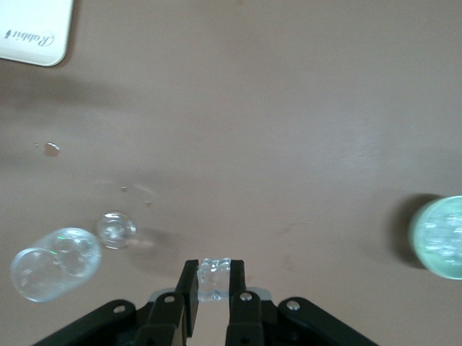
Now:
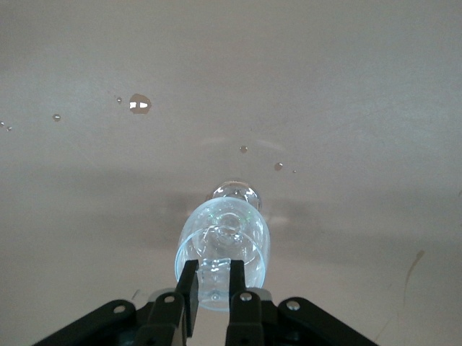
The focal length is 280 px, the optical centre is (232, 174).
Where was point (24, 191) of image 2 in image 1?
out of view
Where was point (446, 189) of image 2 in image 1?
[268, 231]
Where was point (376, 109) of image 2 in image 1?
[220, 169]
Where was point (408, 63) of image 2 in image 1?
[243, 138]
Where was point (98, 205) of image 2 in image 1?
[14, 222]
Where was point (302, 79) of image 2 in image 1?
[168, 143]
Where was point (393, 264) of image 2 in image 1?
hidden
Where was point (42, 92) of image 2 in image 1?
out of view
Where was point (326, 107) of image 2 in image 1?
[184, 164]
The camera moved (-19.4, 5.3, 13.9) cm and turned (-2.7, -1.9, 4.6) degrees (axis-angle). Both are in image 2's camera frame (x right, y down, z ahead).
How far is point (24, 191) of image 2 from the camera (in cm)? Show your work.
In image 1: out of view, so can't triangulate
Depth ≈ 40.5 cm
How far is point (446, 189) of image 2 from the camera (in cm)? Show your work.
In image 1: (268, 231)
Lens distortion: small
With the camera's turn undone = (268, 231) rotated by (2.7, 1.9, -4.6) degrees = (281, 214)
Disparity in x = 281 - 446 = -165 px
Pixels from centre = 281 - 232 = 49 px
Depth = (focal length * move right - pixels from centre * move ahead) / disparity = (280 * (-19.4) - 49 * 13.9) / (-165) = (-5432 - 681.1) / (-165) = -6113.1 / (-165) = 37.0 cm
